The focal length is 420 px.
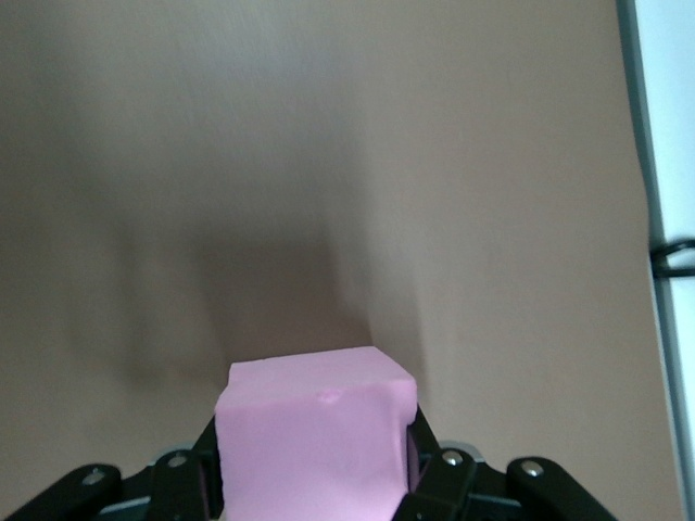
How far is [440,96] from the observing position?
20.1 centimetres

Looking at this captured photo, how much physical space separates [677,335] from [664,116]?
4.64 inches

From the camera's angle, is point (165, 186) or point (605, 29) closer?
point (165, 186)

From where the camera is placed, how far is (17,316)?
0.540 feet

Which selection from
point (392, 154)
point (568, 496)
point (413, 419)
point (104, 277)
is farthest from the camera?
point (392, 154)

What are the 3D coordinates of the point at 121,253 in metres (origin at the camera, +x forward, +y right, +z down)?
(0.173, -0.095, -0.004)

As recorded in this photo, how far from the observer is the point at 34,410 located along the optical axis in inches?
6.45

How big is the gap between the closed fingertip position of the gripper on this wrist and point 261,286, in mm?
60

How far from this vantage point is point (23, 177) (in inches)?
6.59

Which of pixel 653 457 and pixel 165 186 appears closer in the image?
pixel 165 186

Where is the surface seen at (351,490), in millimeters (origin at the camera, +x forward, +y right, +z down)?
(125, 0, 68)

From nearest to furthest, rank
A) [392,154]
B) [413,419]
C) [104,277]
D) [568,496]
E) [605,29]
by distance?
[568,496] → [413,419] → [104,277] → [392,154] → [605,29]

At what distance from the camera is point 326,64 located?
0.19 m

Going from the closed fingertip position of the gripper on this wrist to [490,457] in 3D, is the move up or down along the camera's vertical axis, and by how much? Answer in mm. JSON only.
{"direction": "down", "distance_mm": 32}

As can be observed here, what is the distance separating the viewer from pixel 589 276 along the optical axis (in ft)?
0.69

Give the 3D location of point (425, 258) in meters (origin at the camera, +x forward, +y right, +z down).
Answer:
(0.196, 0.035, -0.002)

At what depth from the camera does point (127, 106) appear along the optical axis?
0.18 m

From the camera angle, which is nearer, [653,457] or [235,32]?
[235,32]

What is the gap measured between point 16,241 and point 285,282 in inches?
4.23

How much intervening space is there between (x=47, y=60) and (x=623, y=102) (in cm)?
27.3

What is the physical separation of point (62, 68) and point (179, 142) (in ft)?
0.18

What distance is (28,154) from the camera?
16.8 centimetres

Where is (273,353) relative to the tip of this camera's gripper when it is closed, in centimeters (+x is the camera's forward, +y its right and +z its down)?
(1.8, -2.2, -2.0)

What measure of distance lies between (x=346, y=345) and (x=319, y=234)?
51 millimetres

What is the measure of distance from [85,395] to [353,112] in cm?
16.6

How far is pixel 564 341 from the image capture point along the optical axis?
20.6cm

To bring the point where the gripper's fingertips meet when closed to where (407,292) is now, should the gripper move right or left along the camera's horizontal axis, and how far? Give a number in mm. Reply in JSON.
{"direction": "right", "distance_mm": 37}
